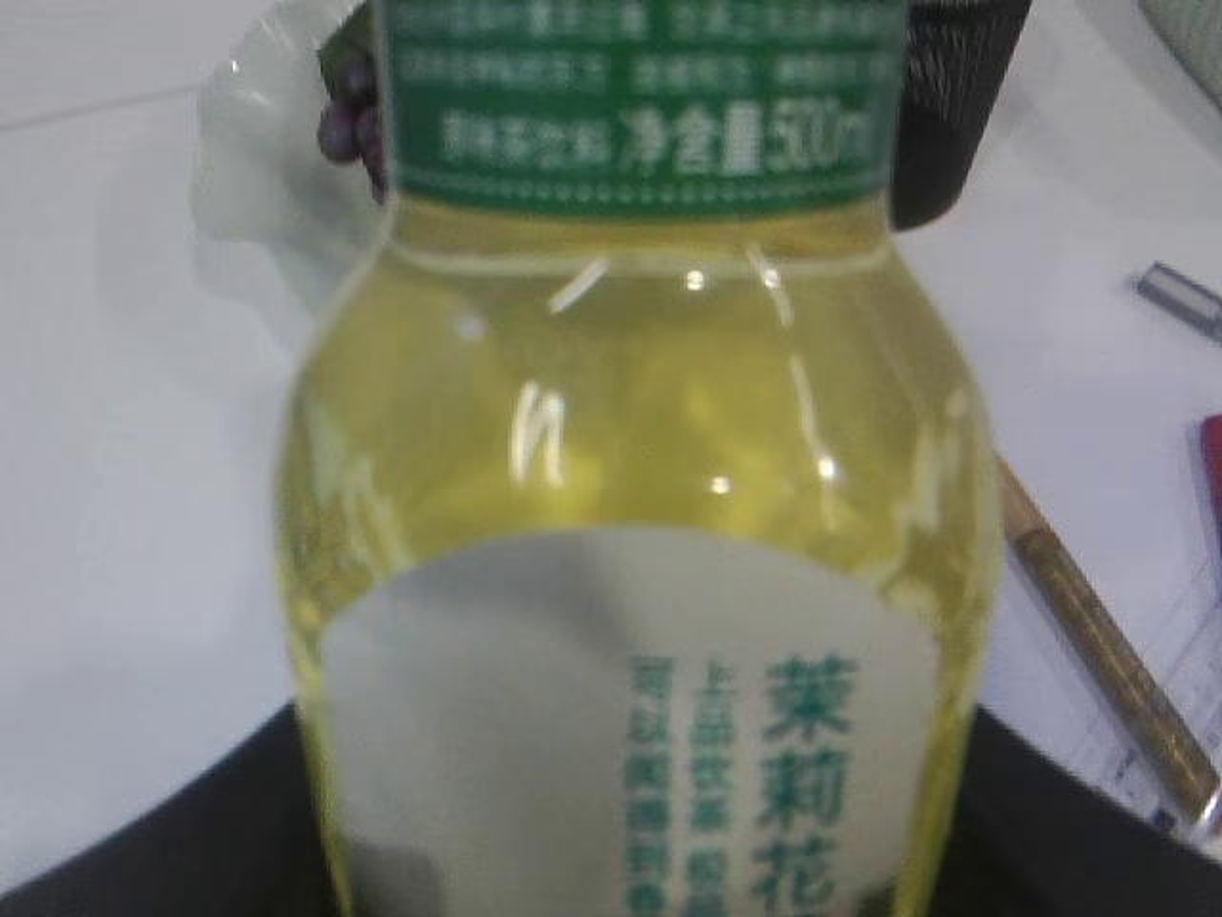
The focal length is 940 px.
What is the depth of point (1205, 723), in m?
0.283
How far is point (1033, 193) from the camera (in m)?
0.408
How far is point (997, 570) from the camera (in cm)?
31.9
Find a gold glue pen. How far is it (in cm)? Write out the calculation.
Location: (1180, 765)
Edges: (1083, 660), (1123, 635)
Size in pixels = sqrt((1123 - 1083)^2 + (660 - 635)^2) = 47 px
Actual size: about 1.4 cm
Distance from the camera = focal length * actual size / size in pixels = 940 * 1.4 / 47 = 28.0 cm
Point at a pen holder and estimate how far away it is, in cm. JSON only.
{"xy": [961, 39], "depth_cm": 32.8}
